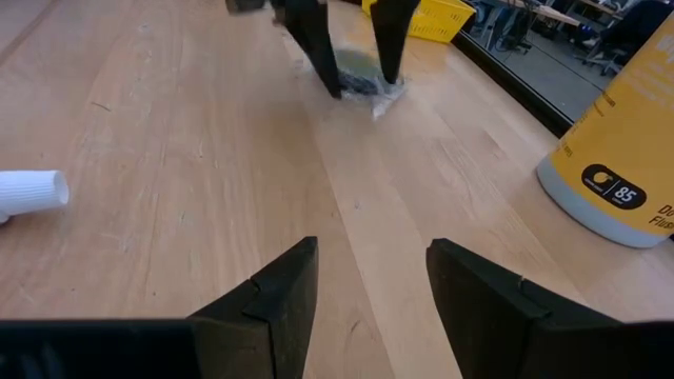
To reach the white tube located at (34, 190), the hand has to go left.
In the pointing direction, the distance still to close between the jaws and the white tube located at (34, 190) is 2.7 cm.
